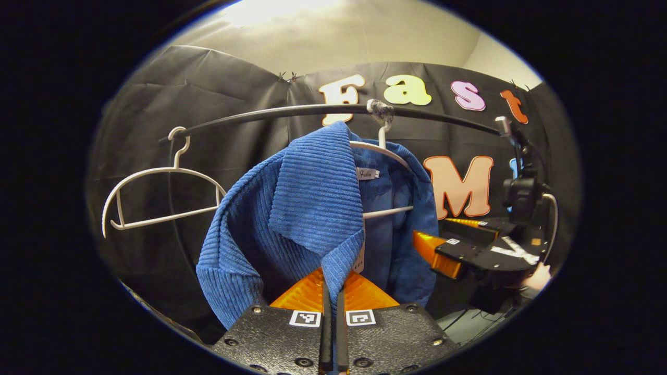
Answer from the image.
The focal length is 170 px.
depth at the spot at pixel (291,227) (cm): 11.1
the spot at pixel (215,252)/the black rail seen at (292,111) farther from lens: black rail seen at (292,111)
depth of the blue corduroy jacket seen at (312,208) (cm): 11.2
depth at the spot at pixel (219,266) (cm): 7.2
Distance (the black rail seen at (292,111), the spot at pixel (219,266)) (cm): 23.3
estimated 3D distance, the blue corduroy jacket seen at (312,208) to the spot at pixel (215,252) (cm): 7.4
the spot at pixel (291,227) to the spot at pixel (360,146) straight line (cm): 13.0
